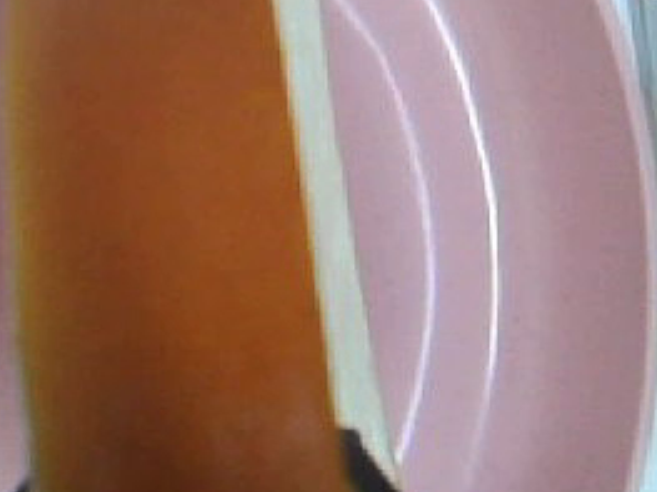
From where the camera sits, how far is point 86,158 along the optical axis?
7.1 cm

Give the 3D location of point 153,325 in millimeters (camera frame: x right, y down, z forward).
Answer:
(-10, 5, 71)

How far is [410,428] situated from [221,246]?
0.501 feet

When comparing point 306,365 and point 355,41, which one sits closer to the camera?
point 306,365

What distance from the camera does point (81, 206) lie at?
0.071m

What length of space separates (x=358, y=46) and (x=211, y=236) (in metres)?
0.138

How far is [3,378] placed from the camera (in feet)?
0.591

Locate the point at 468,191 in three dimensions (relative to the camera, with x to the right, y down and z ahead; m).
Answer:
(0.024, -0.010, 0.219)

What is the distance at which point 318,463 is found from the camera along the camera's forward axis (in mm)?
73

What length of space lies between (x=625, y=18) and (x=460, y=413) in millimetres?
86

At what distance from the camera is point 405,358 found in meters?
0.217

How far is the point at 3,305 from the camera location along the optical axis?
17.9cm

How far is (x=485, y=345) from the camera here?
0.225m

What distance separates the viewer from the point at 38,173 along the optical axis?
7.2 cm

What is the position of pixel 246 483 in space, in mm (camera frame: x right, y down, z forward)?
(-5, 14, 72)

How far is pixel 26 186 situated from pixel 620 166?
0.153m

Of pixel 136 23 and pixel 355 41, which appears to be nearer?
pixel 136 23

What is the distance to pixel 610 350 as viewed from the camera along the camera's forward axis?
8.53 inches

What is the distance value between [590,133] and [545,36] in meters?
0.018

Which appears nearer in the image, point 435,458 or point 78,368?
point 78,368
